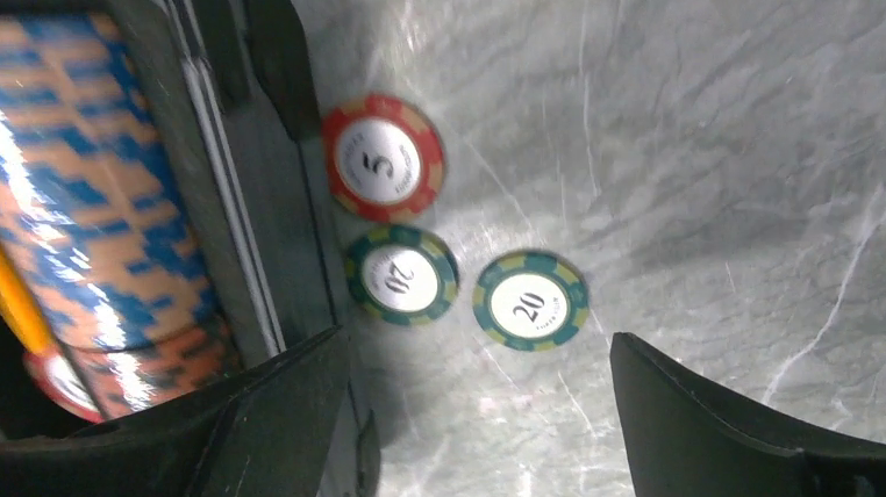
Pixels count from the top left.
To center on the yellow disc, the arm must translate left.
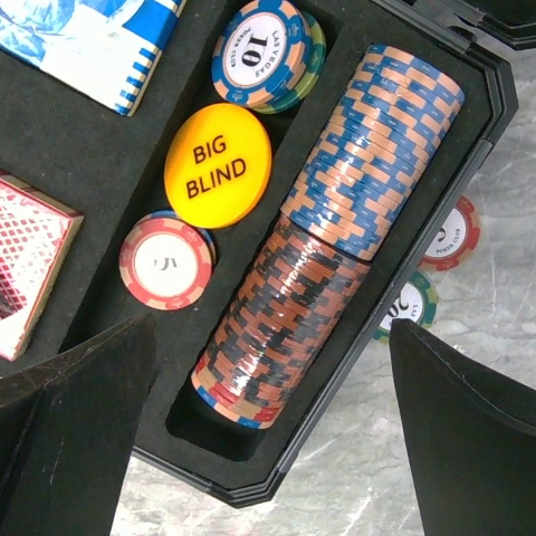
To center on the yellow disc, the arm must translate left.
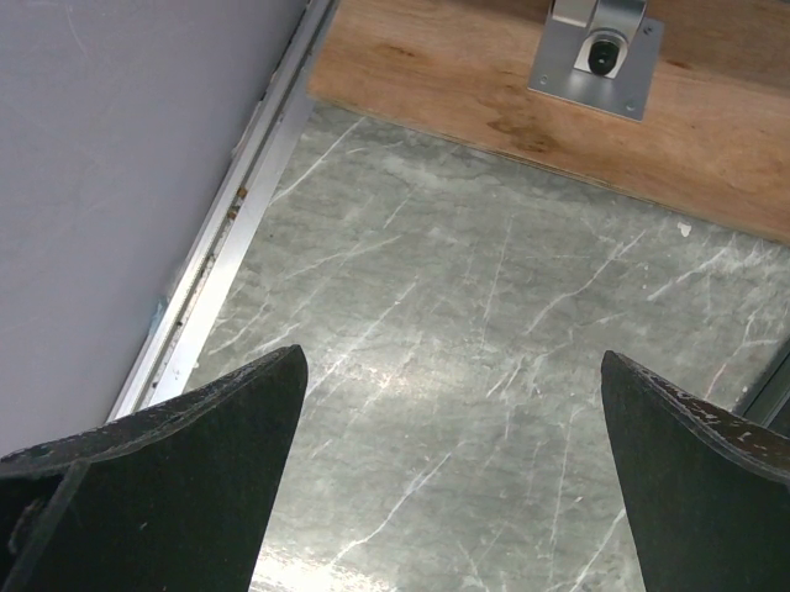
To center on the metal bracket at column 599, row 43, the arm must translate right.
